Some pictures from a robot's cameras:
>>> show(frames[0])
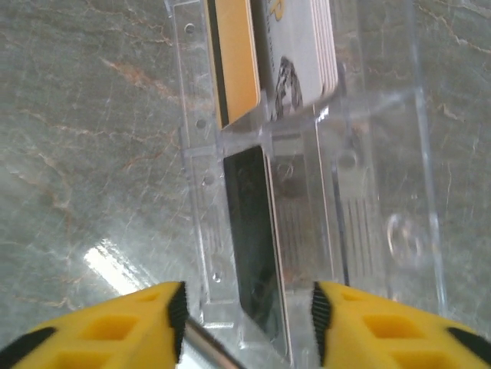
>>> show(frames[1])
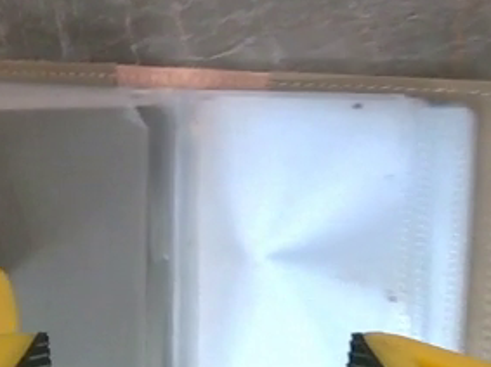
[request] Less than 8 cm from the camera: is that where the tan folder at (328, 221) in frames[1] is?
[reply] no
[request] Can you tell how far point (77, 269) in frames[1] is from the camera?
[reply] 18.5 cm
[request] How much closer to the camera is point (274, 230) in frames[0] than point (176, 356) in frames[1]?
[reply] 6.8 cm
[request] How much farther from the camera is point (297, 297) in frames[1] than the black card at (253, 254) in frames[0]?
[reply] 3.7 cm
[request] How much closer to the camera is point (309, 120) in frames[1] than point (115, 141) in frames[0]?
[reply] 3.5 cm
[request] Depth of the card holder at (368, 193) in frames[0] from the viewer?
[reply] 18.4 cm
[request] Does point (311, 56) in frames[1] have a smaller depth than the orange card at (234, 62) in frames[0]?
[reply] no
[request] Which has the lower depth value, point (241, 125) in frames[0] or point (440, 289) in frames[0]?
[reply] point (241, 125) in frames[0]
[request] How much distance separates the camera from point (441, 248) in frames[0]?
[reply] 18.0 cm
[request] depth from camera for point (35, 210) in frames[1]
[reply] 18.3 cm
